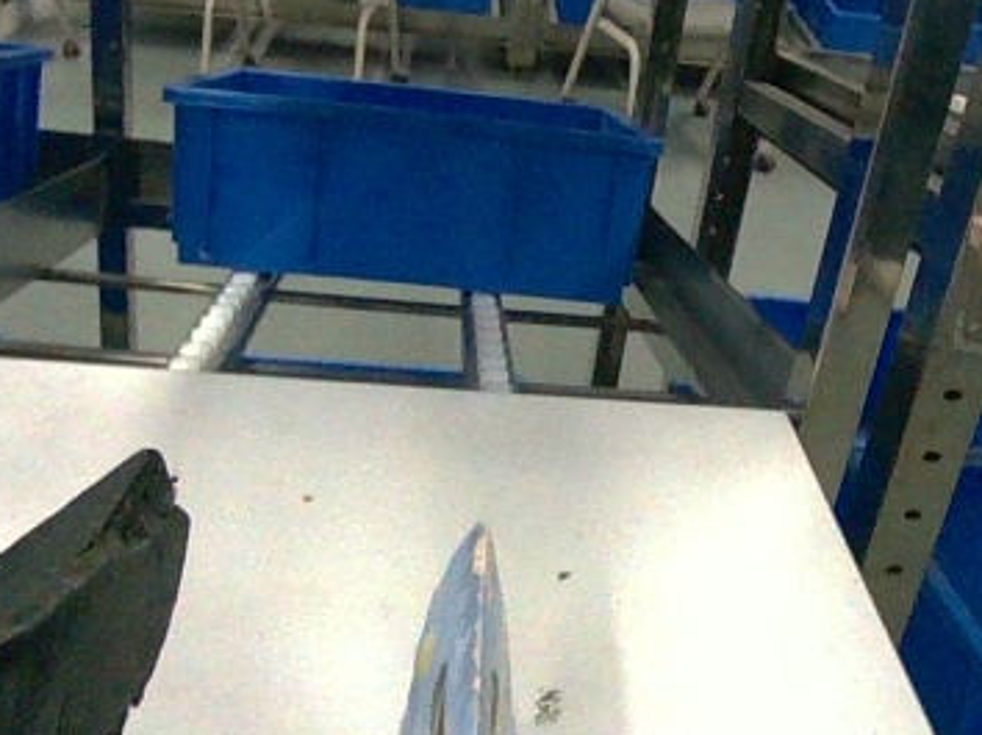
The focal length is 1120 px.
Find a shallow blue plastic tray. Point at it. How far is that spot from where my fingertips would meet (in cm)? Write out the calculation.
Where the fingertips would meet: pixel (646, 490), depth ≈ 10.1 cm
Shallow blue plastic tray: pixel (375, 181), depth ≈ 105.3 cm
Ahead = object depth - fingertip depth = 105.3 - 10.1 = 95.2 cm
Right of the fingertips ≈ -17.1 cm
Down from the fingertips ≈ -7.7 cm
Straight-line distance = √(ahead² + right² + down²) = √(95.2² + (-17.1)² + (-7.7)²) = 97.0 cm
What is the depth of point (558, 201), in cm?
106.7
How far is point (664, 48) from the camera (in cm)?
129.0
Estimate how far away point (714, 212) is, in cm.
132.7
